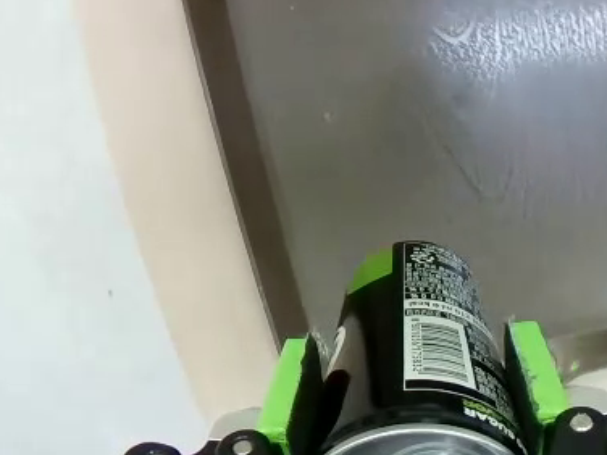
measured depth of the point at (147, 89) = 372mm
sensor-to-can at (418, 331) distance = 129mm
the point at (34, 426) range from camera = 532mm
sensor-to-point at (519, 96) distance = 329mm
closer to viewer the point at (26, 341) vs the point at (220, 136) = the point at (220, 136)
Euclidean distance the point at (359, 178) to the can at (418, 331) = 244mm
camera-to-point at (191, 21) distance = 326mm
